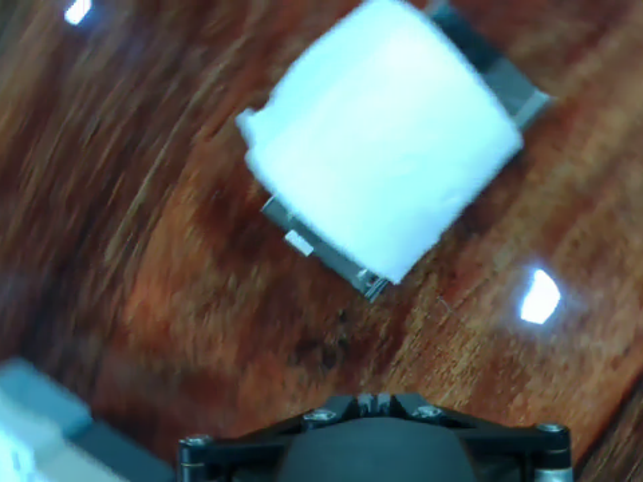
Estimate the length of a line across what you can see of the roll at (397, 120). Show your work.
Real size ≈ 11.4 cm
Endpoints: (299, 219), (461, 56)
Size in pixels = √((461 − 299)² + (219 − 56)²) = 230 px
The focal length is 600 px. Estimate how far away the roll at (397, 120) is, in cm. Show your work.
Depth = focal length × real size / size in pixels = 600 × 11.4 / 230 = 29.7 cm
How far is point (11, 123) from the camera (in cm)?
43.7
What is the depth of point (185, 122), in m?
0.43
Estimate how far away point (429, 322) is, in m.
0.43
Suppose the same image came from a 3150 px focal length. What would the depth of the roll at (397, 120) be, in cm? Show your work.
Depth = focal length × real size / size in pixels = 3150 × 11.4 / 230 = 156.1 cm
